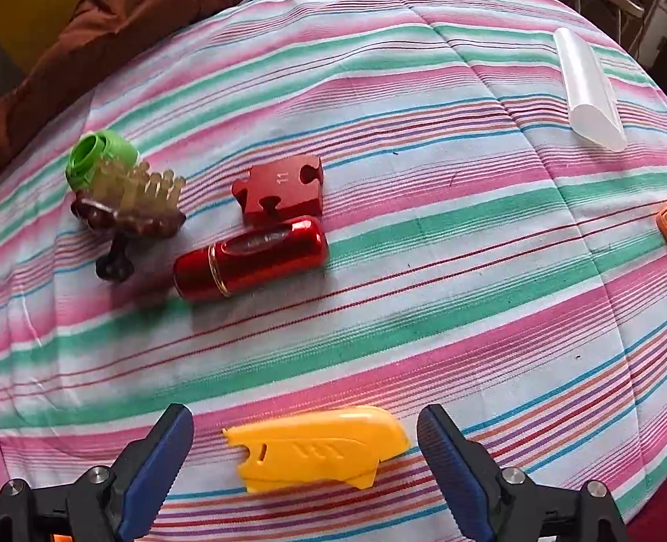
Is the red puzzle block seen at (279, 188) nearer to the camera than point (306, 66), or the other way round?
the red puzzle block seen at (279, 188)
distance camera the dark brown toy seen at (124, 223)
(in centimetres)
roughly 12.6 centimetres
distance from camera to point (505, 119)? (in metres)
roughly 0.184 metres
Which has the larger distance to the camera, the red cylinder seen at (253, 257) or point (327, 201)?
point (327, 201)
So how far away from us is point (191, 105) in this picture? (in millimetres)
roughly 212 millimetres
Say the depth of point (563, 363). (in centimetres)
roughly 12.8 centimetres
